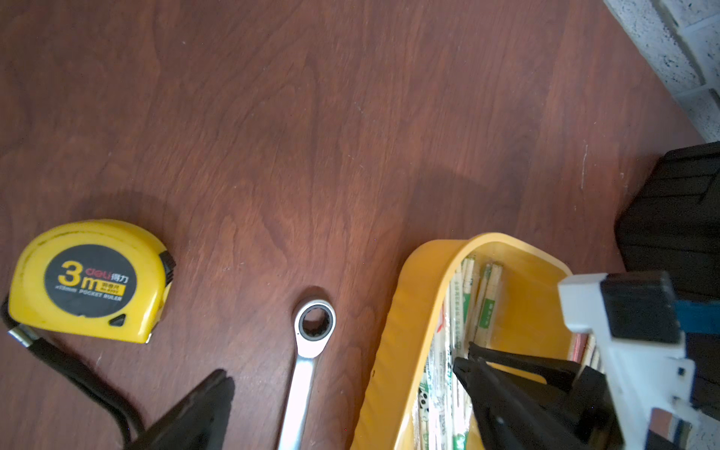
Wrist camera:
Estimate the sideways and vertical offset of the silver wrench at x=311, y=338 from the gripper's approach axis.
3.3 cm left; 6.2 cm down
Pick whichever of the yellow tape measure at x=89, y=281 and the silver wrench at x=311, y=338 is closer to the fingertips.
the silver wrench
